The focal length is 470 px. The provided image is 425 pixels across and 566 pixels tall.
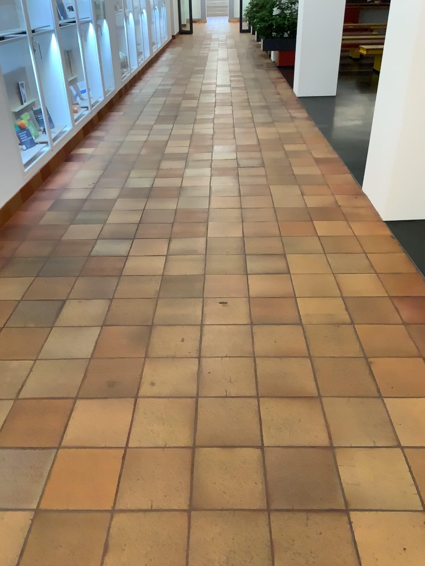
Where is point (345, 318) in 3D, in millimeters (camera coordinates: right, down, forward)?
(675, 210, 2379)

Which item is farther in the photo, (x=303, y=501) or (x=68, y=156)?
(x=68, y=156)

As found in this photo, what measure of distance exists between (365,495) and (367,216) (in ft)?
7.56

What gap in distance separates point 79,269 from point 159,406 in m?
1.28

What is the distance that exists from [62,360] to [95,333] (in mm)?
225

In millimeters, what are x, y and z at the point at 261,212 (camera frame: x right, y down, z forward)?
(372, -485, 3535)

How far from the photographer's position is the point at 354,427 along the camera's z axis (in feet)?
5.86

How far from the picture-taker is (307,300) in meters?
2.53

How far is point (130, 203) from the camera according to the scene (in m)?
3.76

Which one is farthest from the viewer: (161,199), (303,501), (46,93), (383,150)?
(46,93)

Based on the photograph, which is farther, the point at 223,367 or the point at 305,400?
the point at 223,367

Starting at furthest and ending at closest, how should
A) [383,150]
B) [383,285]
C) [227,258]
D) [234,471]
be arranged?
[383,150]
[227,258]
[383,285]
[234,471]

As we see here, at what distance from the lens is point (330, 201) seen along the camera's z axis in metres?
3.70

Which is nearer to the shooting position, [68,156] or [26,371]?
[26,371]

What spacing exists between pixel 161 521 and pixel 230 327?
40.9 inches

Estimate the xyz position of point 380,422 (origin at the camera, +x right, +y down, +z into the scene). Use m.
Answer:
(0.65, 0.56, 1.80)

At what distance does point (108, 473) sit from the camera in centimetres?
165

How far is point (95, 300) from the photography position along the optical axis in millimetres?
2588

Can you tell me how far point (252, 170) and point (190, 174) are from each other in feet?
1.87

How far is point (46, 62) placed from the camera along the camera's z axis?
13.7 ft

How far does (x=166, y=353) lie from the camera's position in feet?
7.22

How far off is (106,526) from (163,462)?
285 millimetres

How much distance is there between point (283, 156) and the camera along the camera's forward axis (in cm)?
464
